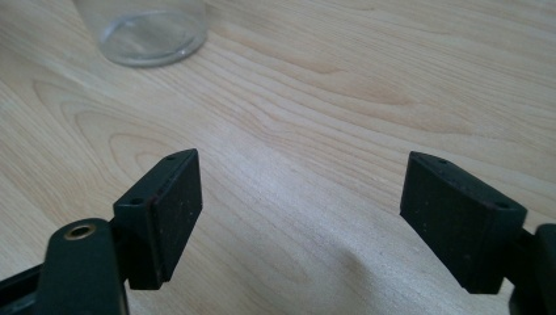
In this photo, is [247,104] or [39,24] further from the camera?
[39,24]

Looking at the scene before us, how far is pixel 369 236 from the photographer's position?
0.13 m

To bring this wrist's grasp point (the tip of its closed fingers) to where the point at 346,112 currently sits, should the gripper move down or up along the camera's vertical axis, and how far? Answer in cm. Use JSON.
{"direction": "up", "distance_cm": 3.4}

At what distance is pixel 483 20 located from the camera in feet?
0.80

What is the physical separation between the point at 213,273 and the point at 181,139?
74mm

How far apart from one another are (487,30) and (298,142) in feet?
0.67

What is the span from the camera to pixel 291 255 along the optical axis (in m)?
0.12

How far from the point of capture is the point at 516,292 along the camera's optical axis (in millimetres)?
63

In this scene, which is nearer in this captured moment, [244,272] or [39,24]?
[244,272]

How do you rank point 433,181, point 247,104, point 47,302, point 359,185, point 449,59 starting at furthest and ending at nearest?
point 449,59
point 247,104
point 359,185
point 433,181
point 47,302

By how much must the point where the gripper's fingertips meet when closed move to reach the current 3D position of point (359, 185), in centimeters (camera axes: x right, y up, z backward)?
(3.2, -0.8, -2.9)

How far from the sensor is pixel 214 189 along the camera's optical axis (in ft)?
0.45

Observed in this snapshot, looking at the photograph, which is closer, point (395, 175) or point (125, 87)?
point (395, 175)

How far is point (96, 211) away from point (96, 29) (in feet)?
0.38

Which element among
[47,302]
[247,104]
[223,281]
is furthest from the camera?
[247,104]

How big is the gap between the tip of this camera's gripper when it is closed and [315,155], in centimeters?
4.1

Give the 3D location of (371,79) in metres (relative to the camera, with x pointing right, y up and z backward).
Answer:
(0.063, 0.052, -0.191)

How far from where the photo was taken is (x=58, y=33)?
0.687 ft

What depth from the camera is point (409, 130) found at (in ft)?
0.54

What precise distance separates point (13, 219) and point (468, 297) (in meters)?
0.19

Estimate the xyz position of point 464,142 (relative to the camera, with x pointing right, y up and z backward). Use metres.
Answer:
(0.107, 0.008, -0.161)

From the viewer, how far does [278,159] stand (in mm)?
149

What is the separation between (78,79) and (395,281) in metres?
0.21

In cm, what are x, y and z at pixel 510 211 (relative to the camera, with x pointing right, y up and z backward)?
(5.1, -1.2, -6.2)

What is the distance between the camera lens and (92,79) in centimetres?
18.0

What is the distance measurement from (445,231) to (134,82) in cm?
18.4

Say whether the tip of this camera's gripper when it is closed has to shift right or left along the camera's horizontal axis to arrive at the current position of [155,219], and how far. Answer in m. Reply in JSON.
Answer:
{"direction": "left", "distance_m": 0.037}
